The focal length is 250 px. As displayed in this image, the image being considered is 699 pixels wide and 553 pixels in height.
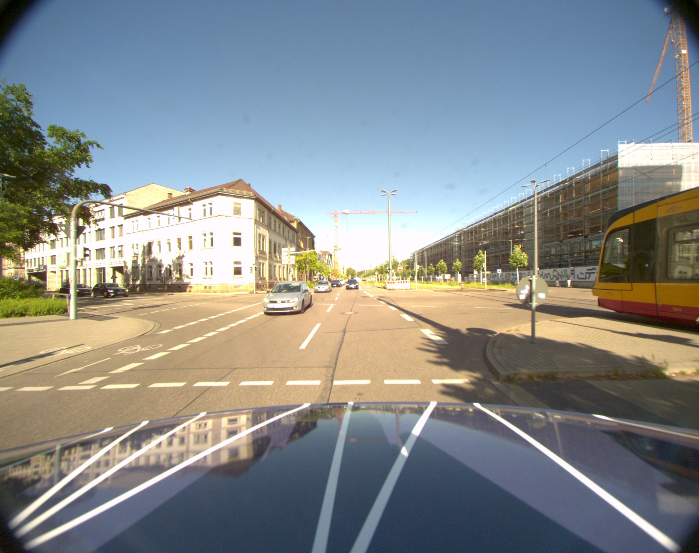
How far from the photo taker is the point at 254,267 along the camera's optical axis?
102 ft

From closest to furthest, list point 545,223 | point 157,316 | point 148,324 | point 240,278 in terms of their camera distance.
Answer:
1. point 148,324
2. point 157,316
3. point 240,278
4. point 545,223

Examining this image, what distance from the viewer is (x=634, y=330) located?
6107mm

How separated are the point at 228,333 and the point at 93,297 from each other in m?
26.4

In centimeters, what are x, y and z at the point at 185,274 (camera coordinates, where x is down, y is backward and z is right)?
(-65, -3313, -2226)

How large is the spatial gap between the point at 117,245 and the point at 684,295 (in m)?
59.5

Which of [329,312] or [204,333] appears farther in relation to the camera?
[329,312]

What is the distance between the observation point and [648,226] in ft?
20.3

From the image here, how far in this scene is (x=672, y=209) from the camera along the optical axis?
570 centimetres

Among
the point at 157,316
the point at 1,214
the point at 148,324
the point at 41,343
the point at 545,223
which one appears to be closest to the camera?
the point at 41,343

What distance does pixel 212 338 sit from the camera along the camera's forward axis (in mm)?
7366

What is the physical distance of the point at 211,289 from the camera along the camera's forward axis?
30.4 meters

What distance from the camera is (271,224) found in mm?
38174

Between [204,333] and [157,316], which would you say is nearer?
[204,333]

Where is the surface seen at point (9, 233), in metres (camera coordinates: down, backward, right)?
(-2.26, -12.18, -16.92)

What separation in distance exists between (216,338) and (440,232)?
26534 mm

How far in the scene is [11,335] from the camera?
793cm

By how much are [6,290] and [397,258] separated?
135 feet

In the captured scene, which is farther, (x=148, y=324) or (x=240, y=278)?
(x=240, y=278)

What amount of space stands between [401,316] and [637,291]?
6.67 meters

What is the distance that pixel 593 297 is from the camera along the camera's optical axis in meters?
7.73

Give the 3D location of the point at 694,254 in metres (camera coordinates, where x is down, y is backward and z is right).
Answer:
(-0.54, -5.31, 7.42)

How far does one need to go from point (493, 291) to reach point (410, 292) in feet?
28.4
